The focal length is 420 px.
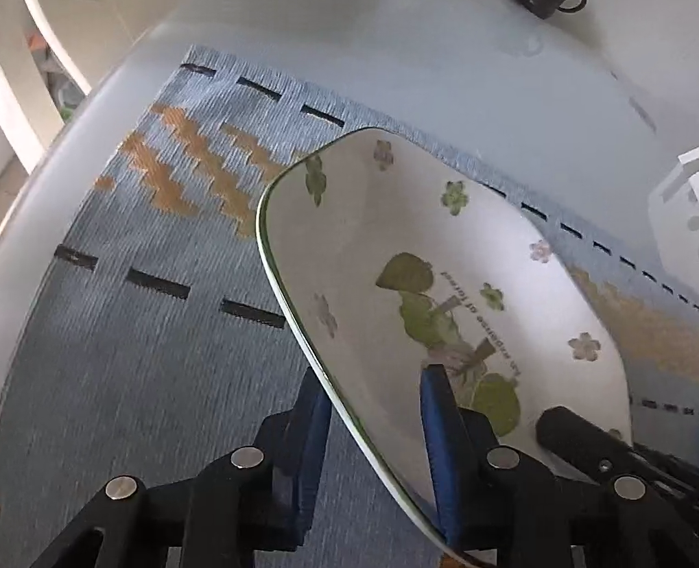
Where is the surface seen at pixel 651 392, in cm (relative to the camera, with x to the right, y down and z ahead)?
(22.4, 8.4, 25.0)

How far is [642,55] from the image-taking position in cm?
62.8

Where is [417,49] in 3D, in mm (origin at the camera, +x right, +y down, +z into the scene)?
(55, -197, 312)

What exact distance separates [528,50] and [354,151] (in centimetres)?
42.7

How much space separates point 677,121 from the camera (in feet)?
2.417

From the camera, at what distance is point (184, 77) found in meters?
0.198

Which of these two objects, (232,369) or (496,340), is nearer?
(232,369)

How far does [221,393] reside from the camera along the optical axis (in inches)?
5.70

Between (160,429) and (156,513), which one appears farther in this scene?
(160,429)

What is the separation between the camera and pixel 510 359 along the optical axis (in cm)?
19.0

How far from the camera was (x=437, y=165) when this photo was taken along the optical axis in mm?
201

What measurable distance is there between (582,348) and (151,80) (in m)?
0.270

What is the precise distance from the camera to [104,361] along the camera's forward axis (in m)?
0.131

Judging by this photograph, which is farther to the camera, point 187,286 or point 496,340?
point 496,340

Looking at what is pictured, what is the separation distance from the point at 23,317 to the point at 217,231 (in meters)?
0.089

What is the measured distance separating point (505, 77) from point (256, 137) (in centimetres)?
28.5

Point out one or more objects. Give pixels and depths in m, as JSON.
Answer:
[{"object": "white square plate", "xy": [447, 278], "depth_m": 0.193}]

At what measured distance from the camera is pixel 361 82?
256mm
